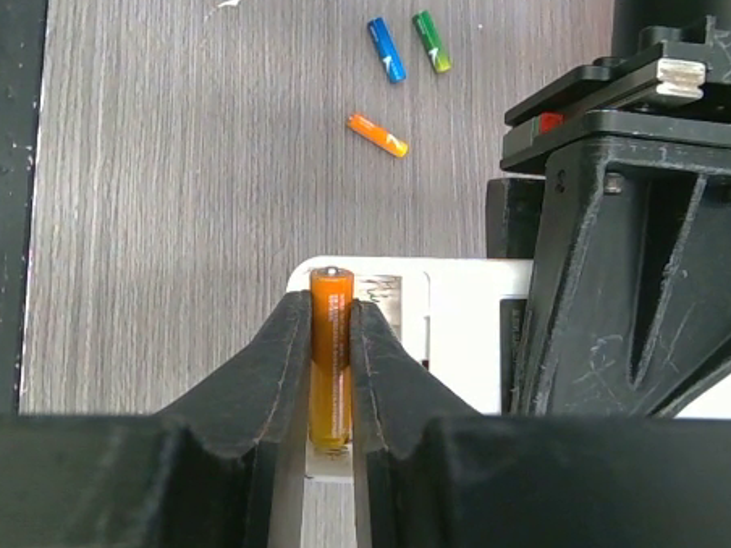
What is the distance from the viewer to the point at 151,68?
335mm

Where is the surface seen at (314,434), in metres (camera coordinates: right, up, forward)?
(-0.011, -0.034, 0.139)

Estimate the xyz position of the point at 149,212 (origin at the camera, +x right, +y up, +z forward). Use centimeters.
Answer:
(-11.6, 3.3, 33.5)

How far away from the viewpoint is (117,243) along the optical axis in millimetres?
326

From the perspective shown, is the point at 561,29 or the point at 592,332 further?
the point at 561,29

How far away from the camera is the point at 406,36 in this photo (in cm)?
41.9

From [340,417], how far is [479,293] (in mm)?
42

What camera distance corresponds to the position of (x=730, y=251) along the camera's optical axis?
137 mm

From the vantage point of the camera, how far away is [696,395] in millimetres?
142

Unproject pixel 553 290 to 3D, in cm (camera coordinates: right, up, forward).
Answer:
(3.8, -0.3, 13.2)

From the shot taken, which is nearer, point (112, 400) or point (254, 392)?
point (254, 392)

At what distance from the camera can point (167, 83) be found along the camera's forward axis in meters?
0.340

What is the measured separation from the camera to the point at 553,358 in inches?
5.31

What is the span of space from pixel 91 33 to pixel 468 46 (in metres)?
0.254

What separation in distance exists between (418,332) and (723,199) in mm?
71

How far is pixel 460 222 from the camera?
43.7 centimetres

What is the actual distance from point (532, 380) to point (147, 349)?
0.812ft

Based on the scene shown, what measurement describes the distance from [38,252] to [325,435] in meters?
0.233

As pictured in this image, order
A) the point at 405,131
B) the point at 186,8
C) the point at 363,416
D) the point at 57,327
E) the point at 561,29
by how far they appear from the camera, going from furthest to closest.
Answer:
the point at 561,29, the point at 405,131, the point at 186,8, the point at 57,327, the point at 363,416

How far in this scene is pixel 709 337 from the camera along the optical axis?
14.0 cm

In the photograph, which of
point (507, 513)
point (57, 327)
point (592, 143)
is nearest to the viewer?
point (507, 513)

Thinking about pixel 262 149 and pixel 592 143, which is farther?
pixel 262 149

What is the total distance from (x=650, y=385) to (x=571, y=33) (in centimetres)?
42.8
